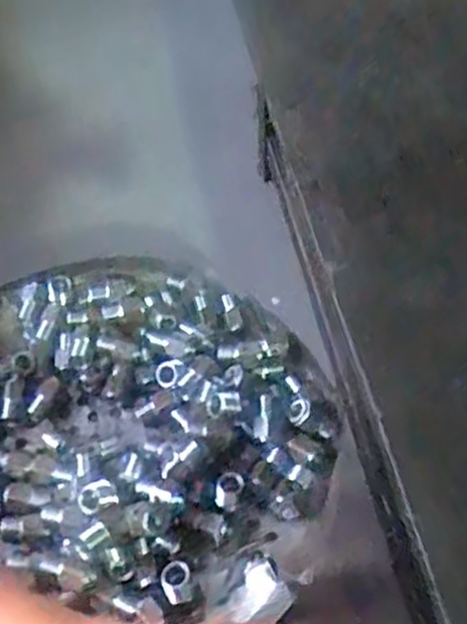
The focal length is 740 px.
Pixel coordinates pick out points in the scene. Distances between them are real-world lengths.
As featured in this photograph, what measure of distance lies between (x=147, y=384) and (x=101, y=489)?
0.124 m

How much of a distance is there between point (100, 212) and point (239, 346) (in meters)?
0.897

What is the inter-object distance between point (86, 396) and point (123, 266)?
0.151 metres

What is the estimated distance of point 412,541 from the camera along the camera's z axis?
0.402 metres

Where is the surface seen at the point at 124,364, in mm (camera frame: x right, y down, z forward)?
(-102, 49, 691)

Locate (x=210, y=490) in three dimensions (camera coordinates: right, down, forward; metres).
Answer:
(-0.019, 0.146, 0.613)

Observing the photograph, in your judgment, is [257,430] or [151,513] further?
[257,430]

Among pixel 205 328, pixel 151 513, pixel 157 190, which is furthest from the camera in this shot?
pixel 157 190

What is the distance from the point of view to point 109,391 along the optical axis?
0.681 metres

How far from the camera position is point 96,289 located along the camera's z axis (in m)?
0.726

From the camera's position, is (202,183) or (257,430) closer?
(257,430)

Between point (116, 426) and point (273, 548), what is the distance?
17.9 cm

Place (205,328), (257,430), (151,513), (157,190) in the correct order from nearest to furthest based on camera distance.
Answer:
1. (151,513)
2. (257,430)
3. (205,328)
4. (157,190)

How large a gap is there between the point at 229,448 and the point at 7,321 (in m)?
0.258

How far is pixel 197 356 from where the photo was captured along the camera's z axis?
67.6 cm

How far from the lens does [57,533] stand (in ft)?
1.910

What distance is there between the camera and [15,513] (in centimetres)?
61.1

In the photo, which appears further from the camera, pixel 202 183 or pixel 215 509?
pixel 202 183

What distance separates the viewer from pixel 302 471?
0.615 m

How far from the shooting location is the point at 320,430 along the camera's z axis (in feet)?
2.094

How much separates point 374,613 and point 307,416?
454 mm

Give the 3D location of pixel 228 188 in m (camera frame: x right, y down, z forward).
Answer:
(-0.009, -0.236, 1.406)

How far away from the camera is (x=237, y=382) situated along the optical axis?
0.655 m
